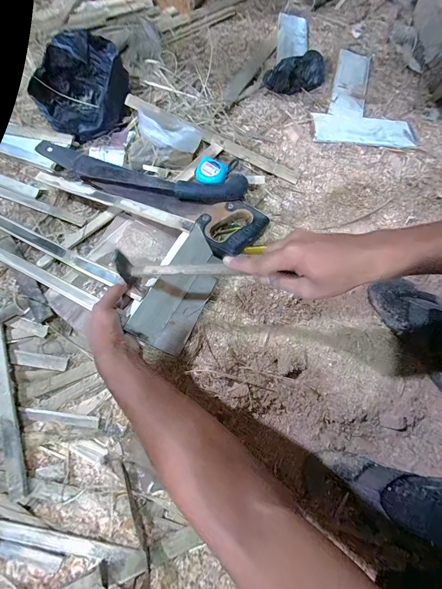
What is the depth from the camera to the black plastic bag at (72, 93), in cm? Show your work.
Opposite edges: (81, 29), (80, 143)
Physical size parallel to the image plane ~ 24.2 cm
Apparent size = sqrt((81 - 80)**2 + (143 - 29)**2) = 114 px
Focal length ~ 270 px
Depth = focal length * physical size / apparent size = 270 * 24.2 / 114 = 57.3 cm
